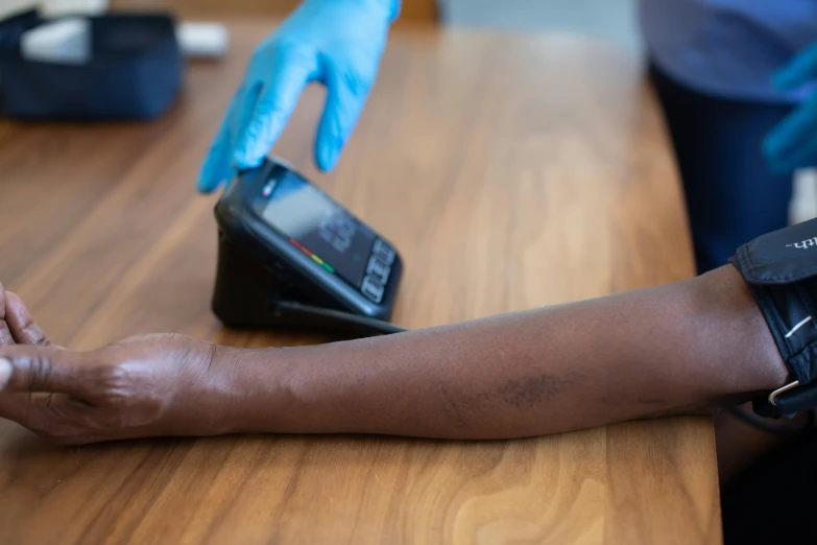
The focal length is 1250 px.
- depth at the digital display screen at (318, 227): 746 mm.
